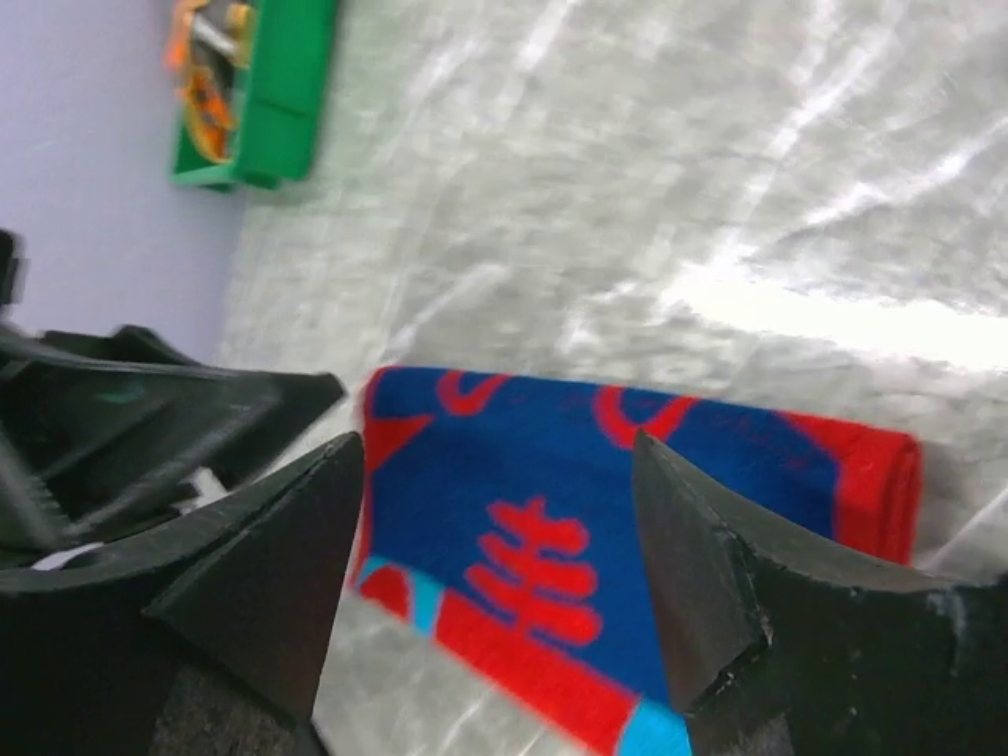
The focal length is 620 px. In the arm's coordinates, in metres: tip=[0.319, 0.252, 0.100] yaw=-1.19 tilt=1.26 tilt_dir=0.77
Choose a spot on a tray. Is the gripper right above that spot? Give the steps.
Tray: pixel (284, 95)
Going straight down, the gripper lands at: (707, 465)
Gap right in the picture: about -0.321 m
Gap up in the picture: about 0.293 m
Picture right, in the arm's axes = (cos(yaw), sin(yaw)) = (cos(-1.19), sin(-1.19)) = (0.372, -0.928)
Picture up, in the arm's axes = (-sin(yaw), cos(yaw)) = (0.928, 0.372)
Move = gap right * picture right + gap up * picture up = -0.321 * (0.372, -0.928) + 0.293 * (0.928, 0.372) = (0.152, 0.407) m
Goal = tip + move = (0.319, 0.252) + (0.152, 0.407) = (0.471, 0.659) m
Length of the move = sqrt(0.152^2 + 0.407^2) = 0.434 m
Lined up (within 0.02 m)? 0.434 >= 0.02, so no
